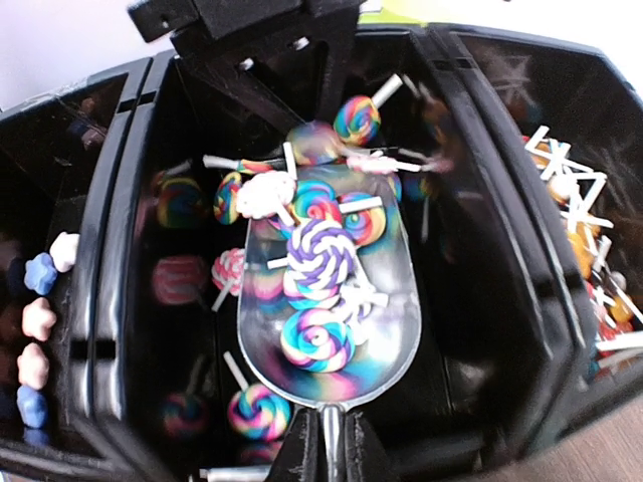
**Question:** The scoop sits on which side of the fingers, left or right? Tell me briefly.
**Answer:** Right, that's it.

**Question:** how far is the scoop in front of gripper along the direction its pointing
Answer in a sentence.
**Answer:** It's 0.014 m.

**Question:** The scoop: does the gripper go up or down in its camera picture to point straight at it? Answer in a sentence.
**Answer:** It has to go up to point at the scoop.

